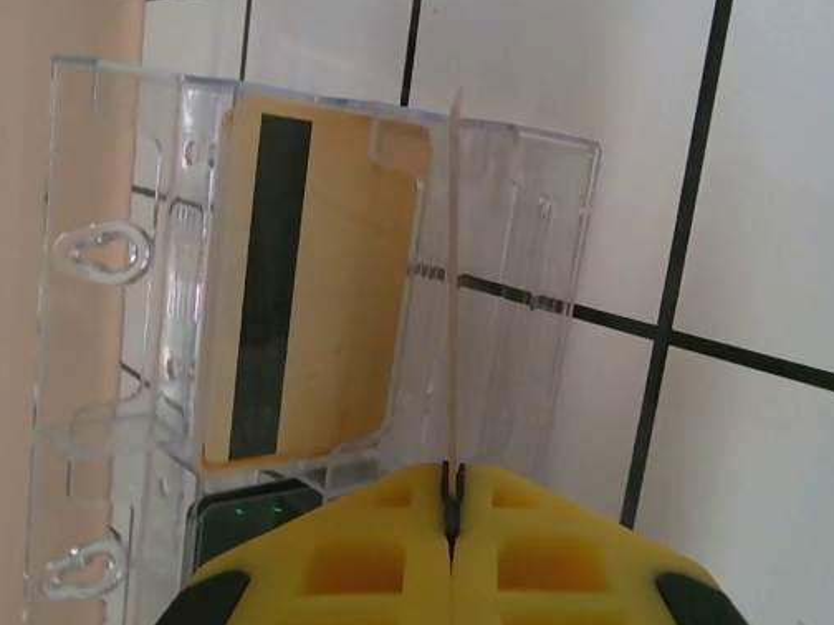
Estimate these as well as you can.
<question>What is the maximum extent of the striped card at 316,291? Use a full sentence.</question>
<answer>The maximum extent of the striped card at 316,291 is roughly 9.2 cm.</answer>
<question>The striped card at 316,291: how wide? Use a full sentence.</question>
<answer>A grasp on the striped card at 316,291 requires a jaw opening of about 5.2 cm.</answer>
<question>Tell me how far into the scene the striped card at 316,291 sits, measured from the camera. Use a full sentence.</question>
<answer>The range from the camera to the striped card at 316,291 is 16.3 cm.</answer>
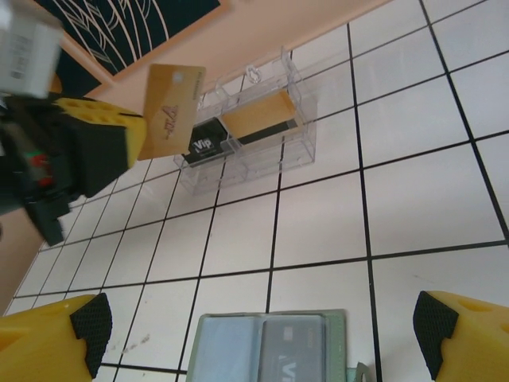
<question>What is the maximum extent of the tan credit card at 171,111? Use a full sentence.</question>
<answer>The maximum extent of the tan credit card at 171,111 is roughly 7.5 cm.</answer>
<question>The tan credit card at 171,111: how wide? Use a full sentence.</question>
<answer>A grasp on the tan credit card at 171,111 requires a jaw opening of about 4.1 cm.</answer>
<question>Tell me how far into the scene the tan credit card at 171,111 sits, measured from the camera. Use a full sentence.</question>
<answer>The range from the camera to the tan credit card at 171,111 is 25.0 cm.</answer>
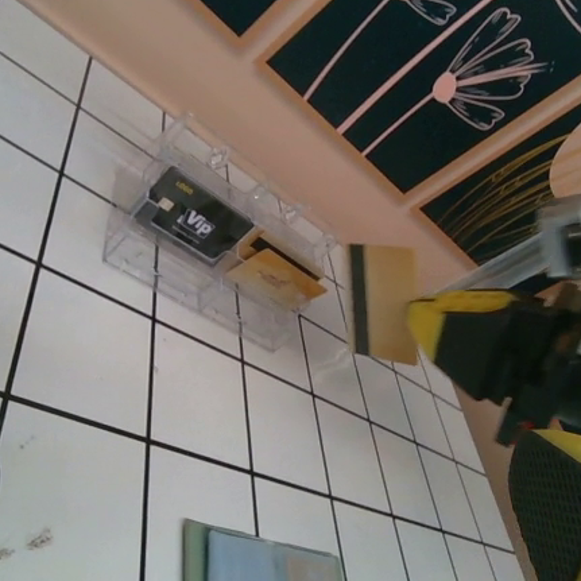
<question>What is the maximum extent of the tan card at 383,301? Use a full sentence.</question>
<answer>The maximum extent of the tan card at 383,301 is roughly 8.0 cm.</answer>
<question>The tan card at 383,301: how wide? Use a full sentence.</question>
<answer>A grasp on the tan card at 383,301 requires a jaw opening of about 3.8 cm.</answer>
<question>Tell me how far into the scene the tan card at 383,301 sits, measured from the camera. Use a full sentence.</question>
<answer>The range from the camera to the tan card at 383,301 is 36.8 cm.</answer>
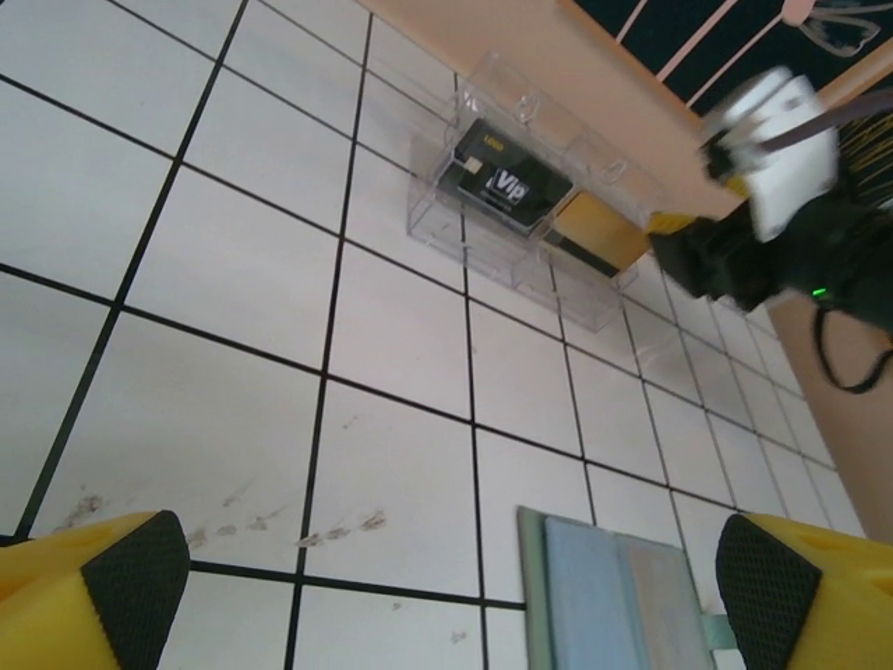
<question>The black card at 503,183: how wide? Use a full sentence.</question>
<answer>A grasp on the black card at 503,183 requires a jaw opening of about 5.1 cm.</answer>
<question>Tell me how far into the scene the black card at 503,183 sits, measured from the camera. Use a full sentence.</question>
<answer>The range from the camera to the black card at 503,183 is 39.9 cm.</answer>
